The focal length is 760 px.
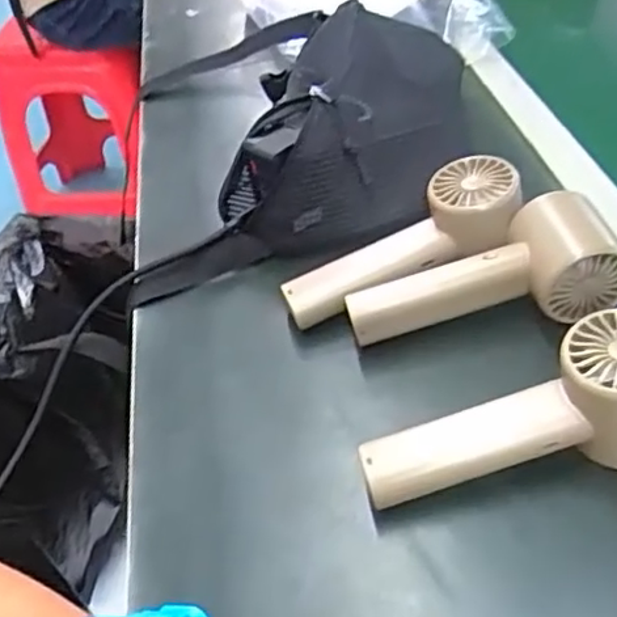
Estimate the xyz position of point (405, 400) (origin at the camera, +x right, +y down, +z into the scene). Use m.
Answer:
(0.053, 0.051, 0.413)

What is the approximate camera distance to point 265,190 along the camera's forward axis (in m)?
0.509

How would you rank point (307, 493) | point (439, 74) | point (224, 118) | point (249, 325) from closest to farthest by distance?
1. point (307, 493)
2. point (249, 325)
3. point (439, 74)
4. point (224, 118)

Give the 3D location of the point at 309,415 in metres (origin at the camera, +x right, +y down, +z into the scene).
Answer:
(0.001, 0.059, 0.417)

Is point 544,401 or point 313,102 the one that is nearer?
point 544,401

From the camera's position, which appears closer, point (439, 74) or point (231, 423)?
point (231, 423)

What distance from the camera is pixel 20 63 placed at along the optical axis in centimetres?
151.9

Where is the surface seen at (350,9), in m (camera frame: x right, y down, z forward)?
(0.035, -0.250, 0.634)

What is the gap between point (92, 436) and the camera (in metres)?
0.850

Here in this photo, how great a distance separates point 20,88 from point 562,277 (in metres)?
1.409

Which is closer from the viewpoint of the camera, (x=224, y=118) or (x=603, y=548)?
(x=603, y=548)

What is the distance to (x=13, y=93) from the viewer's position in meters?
1.566

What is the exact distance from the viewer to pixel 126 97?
150.8cm

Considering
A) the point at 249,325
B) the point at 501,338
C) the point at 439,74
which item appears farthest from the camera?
the point at 439,74

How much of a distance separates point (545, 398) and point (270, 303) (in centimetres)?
20.5

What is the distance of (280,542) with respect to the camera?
0.371 m

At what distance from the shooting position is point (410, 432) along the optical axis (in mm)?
367

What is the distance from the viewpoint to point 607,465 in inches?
14.09

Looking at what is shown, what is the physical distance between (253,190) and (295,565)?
25.6 cm

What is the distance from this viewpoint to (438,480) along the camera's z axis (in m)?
0.358

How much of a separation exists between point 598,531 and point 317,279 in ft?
0.691

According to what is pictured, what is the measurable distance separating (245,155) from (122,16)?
110.9 cm

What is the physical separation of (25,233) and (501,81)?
1.690 ft
